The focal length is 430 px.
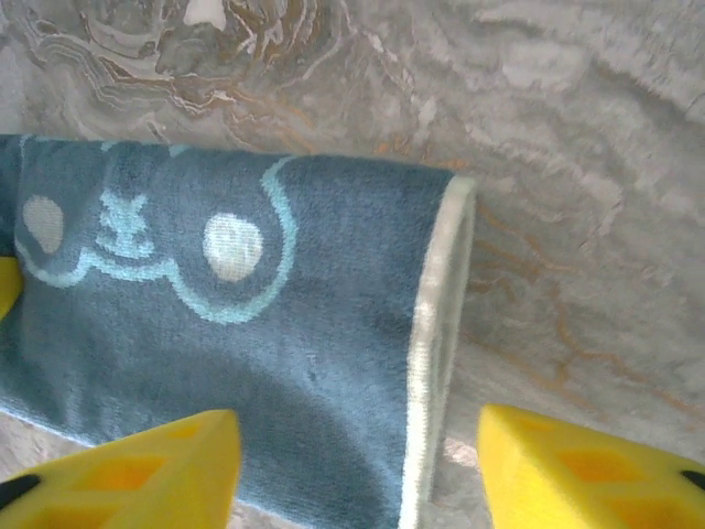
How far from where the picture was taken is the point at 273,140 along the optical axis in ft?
0.546

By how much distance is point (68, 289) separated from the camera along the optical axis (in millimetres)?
188

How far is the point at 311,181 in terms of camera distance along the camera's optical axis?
0.132 m

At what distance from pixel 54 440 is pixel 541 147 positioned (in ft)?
0.858

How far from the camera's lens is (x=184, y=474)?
67mm

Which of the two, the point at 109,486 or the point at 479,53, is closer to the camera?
the point at 109,486

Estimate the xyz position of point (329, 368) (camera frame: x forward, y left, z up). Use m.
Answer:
(0.137, 0.008, -0.033)

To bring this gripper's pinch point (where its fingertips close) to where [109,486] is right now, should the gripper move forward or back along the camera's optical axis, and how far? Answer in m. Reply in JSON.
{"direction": "back", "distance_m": 0.022}

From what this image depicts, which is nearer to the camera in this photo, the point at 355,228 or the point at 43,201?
the point at 355,228

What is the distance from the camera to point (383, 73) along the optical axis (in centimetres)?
15.0

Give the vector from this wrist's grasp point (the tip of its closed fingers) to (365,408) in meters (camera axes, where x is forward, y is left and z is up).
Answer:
(0.042, -0.002, -0.010)

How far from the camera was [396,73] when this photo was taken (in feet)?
0.488

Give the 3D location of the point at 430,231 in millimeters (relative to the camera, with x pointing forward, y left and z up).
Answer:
(115, -20, 9)

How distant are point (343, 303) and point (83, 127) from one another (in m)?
0.162

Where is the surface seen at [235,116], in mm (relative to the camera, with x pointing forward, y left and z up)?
(172, 48, 60)

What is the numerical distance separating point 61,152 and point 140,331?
8.6cm

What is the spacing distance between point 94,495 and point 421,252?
0.283 ft

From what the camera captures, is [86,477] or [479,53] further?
[479,53]

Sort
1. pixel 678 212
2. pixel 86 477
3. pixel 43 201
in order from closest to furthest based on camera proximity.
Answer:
pixel 86 477 → pixel 678 212 → pixel 43 201

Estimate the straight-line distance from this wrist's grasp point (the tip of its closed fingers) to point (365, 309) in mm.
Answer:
41

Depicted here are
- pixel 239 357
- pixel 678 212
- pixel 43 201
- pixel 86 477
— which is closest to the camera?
pixel 86 477

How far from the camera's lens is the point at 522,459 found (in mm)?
71

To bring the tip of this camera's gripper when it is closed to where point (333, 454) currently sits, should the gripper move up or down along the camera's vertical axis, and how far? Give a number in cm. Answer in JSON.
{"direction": "down", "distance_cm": 2.8}

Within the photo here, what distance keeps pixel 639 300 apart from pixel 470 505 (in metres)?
0.087

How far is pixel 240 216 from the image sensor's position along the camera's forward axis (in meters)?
0.146

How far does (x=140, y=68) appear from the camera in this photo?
0.616 ft
